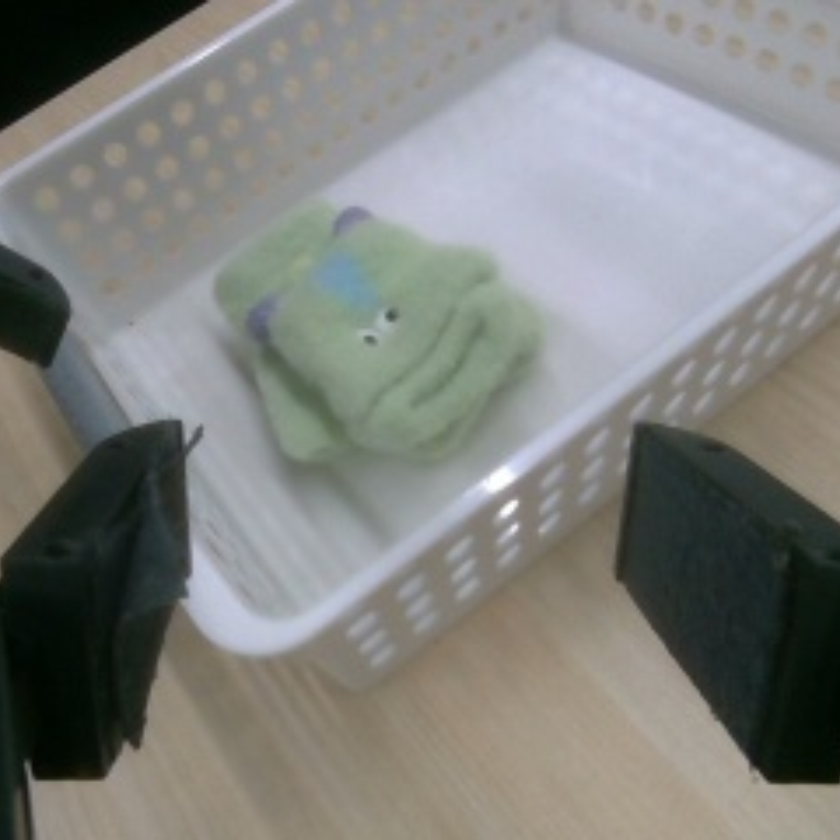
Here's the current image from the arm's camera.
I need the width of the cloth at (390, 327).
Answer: 8.5 cm.
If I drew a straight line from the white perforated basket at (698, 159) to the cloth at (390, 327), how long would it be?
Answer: 15.7 cm.
